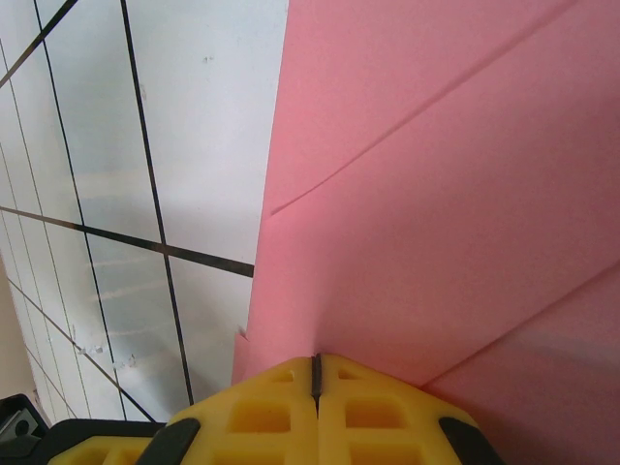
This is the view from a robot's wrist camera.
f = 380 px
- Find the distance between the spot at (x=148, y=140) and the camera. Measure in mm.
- approximately 135 mm
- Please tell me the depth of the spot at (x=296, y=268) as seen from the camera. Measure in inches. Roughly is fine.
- approximately 4 in
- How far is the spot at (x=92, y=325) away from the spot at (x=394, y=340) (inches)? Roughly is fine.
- approximately 9 in
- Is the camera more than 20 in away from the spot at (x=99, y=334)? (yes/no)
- no
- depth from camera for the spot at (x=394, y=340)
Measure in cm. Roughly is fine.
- approximately 8 cm
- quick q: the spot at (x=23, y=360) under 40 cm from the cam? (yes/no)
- no
